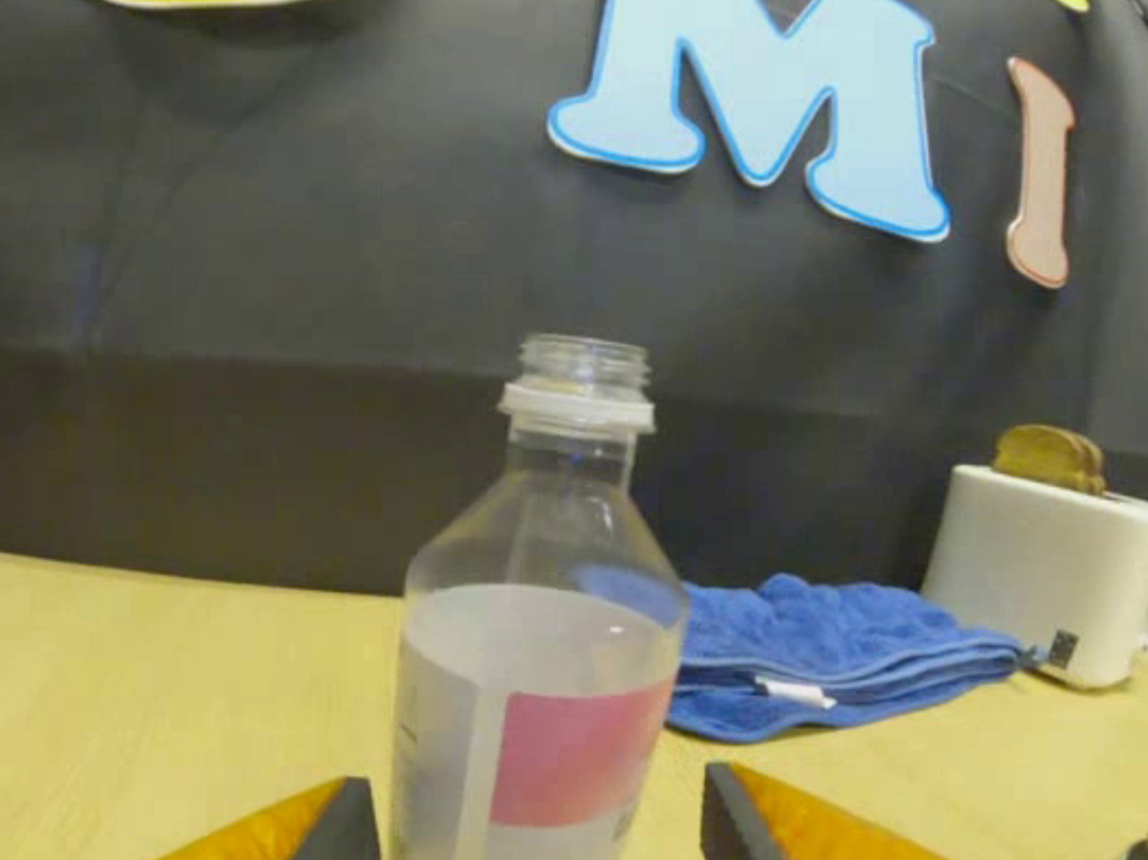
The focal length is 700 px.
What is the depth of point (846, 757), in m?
0.330
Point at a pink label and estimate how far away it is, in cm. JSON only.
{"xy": [576, 738], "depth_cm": 11.9}
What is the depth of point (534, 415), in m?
0.129
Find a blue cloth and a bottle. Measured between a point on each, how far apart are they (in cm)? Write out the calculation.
Blue cloth: pixel (868, 657), depth ≈ 41.4 cm
Bottle: pixel (547, 602), depth ≈ 12.0 cm
Gap across the image ≈ 25.0 cm
Depth gap = 41.4 − 12.0 = 29.4 cm
Total distance = √(gap across the image² + depth gap²) = √(25.0² + 29.4²) = 38.6 cm
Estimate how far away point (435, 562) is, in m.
0.130
